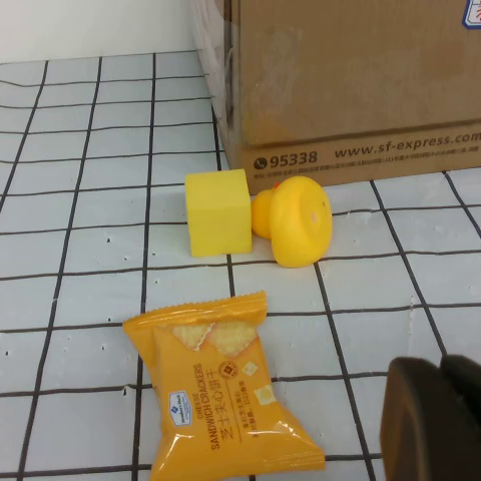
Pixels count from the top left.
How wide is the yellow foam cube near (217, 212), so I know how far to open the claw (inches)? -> 1.4 inches
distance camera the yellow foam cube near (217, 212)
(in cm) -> 32.9 centimetres
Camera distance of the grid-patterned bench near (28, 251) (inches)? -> 14.2 inches
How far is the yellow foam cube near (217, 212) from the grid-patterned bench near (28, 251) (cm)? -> 11.8 centimetres
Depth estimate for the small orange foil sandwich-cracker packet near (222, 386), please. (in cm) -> 25.0 centimetres
